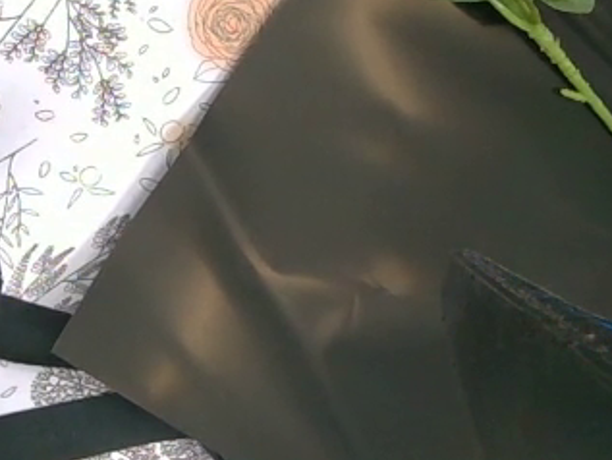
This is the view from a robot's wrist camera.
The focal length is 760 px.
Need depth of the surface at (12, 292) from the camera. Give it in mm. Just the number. 284
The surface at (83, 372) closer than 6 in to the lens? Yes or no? no
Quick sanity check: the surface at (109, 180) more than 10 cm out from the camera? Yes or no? yes
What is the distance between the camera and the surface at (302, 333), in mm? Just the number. 324
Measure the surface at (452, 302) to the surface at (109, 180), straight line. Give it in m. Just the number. 0.180
